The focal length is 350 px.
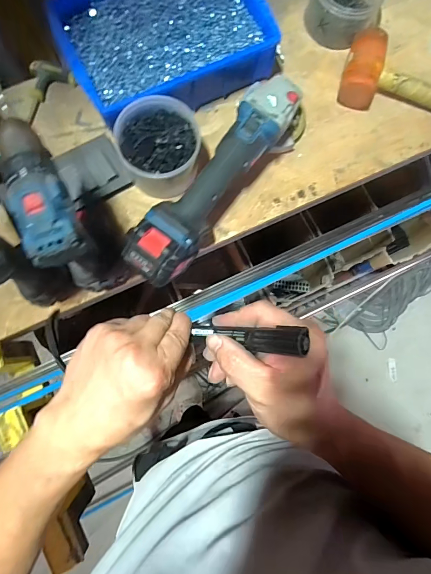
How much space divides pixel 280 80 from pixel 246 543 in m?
0.562

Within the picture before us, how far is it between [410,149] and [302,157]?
18.1cm

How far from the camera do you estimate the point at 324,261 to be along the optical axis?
3.317ft

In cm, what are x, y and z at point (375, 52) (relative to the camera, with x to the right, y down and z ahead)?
(24.8, -36.5, 55.0)

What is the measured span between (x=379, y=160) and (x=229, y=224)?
28.1 cm

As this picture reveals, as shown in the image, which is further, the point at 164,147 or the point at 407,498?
the point at 164,147

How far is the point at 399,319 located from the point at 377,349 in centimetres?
15.9

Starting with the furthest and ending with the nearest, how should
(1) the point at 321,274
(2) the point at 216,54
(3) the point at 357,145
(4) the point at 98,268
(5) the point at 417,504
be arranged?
(1) the point at 321,274, (3) the point at 357,145, (2) the point at 216,54, (4) the point at 98,268, (5) the point at 417,504

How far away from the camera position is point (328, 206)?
3.318 feet

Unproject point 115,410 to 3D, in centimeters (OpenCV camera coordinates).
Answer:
(-7.5, 9.2, 26.3)

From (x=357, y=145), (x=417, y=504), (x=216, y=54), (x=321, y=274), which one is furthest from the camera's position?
(x=321, y=274)

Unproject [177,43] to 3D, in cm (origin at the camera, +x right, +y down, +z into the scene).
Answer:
(-5.7, -36.7, 53.3)

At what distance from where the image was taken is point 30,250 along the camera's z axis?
1.042 ft

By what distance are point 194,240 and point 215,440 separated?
0.248 metres

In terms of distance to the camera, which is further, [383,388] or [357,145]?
[383,388]

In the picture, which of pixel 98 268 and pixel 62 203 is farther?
pixel 98 268

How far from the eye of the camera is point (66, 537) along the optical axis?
49.5 cm

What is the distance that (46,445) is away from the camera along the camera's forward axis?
0.273 m

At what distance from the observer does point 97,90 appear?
0.504 m

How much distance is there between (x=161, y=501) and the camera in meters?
0.347

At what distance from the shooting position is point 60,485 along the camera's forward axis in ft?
0.893

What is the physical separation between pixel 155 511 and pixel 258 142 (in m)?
0.455

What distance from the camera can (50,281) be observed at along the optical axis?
1.585ft
